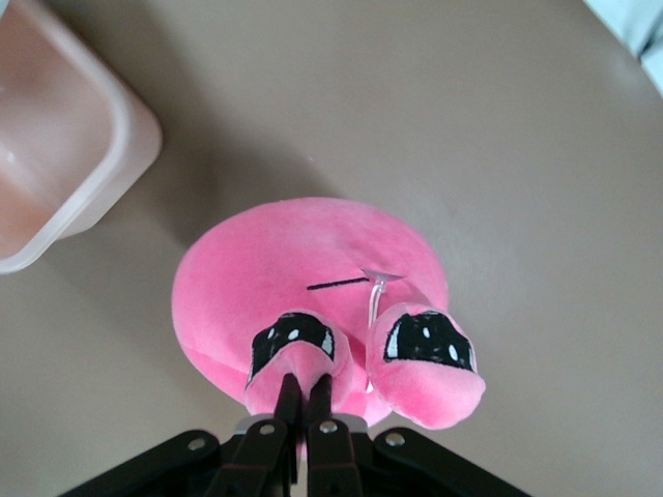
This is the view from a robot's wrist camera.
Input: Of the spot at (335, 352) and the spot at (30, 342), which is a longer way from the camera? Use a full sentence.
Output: Of the two, the spot at (335, 352) and the spot at (30, 342), the farther is the spot at (30, 342).
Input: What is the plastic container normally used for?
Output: It is normally used for holding or storing things.
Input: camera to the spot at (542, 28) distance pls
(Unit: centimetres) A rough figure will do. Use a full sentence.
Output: The z-distance from the camera to the spot at (542, 28) is 47 centimetres.
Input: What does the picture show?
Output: A black robotic gripper is at a pink plush toy on a plain greyish-beige surface, with part of a plastic container nearby.
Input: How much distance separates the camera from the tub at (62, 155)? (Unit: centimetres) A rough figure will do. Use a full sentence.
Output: From the lens, the tub at (62, 155) is about 50 centimetres away.
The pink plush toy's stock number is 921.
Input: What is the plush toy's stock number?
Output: The plush toy's stock number is 921.
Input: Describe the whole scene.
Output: A pink plush toy with a stitched black line and two black-and-white patches lies on a smooth greyish-beige surface, with the tips of a black gripper against it. Part of a translucent pinkish plastic container is at the upper left. Something pale blue is just visible in the top right corner.
